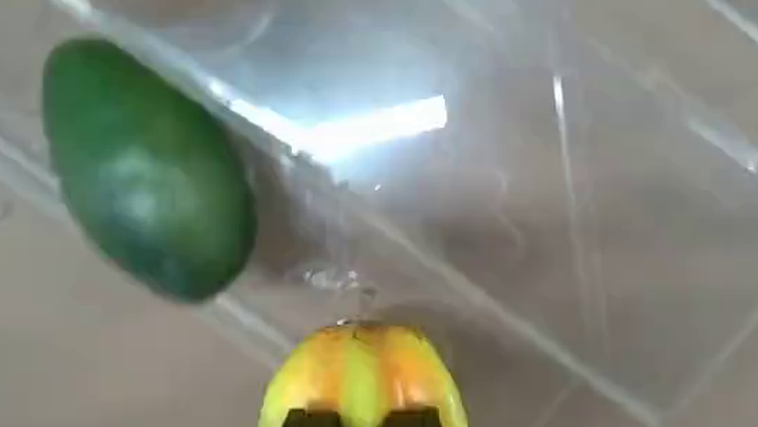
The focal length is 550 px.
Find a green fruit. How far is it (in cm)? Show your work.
Location: (149, 169)
Endpoints: (43, 101), (251, 251)
Apparent size = √((251 − 43)² + (251 − 101)²) = 256 px
Real size ≈ 8.0 cm
Depth = focal length × real size / apparent size = 550 × 8.0 / 256 = 17.2 cm
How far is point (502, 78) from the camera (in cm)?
23.4
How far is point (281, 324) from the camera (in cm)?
25.7
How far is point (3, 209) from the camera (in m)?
0.255
